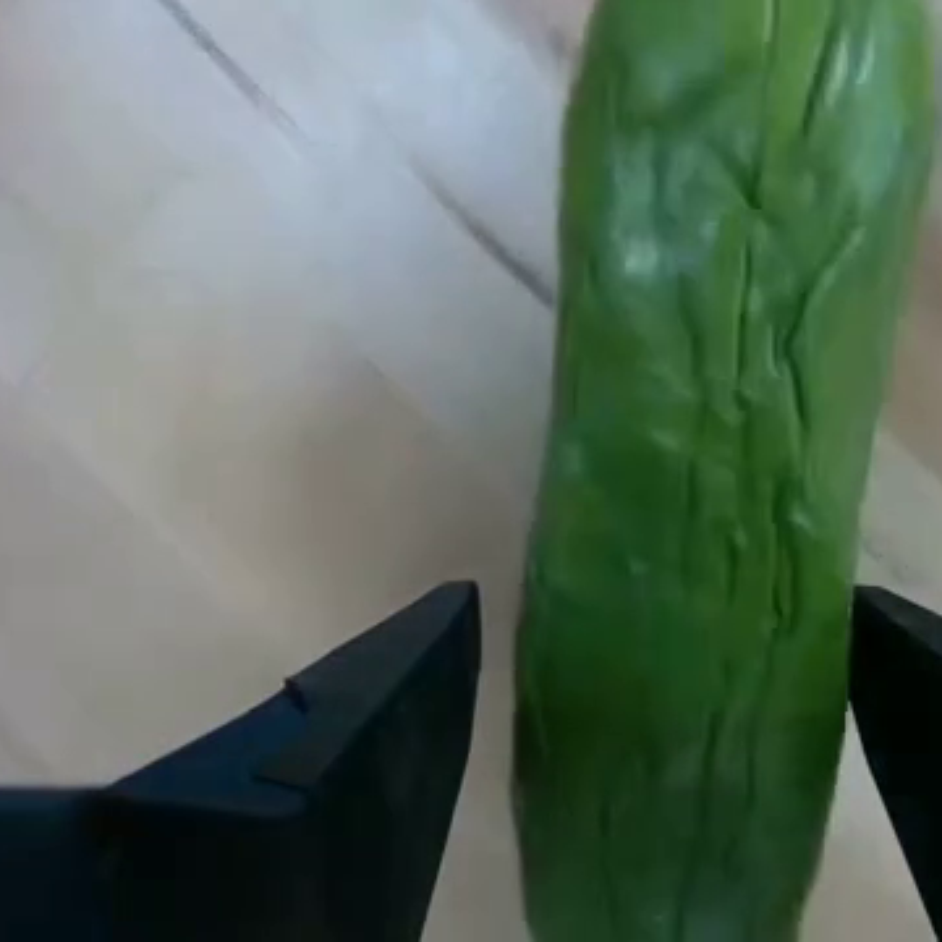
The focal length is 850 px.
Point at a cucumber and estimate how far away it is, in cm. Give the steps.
Location: (726, 472)
Edges: (547, 454), (865, 483)
Size in the image = sqrt((865 - 547)^2 + (483 - 454)^2) = 319 px
Actual size: about 3.3 cm
Distance from the camera = focal length * actual size / size in the image = 850 * 3.3 / 319 = 8.8 cm
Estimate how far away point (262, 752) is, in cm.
6.3
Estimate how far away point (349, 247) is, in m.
0.107
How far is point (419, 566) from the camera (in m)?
0.117
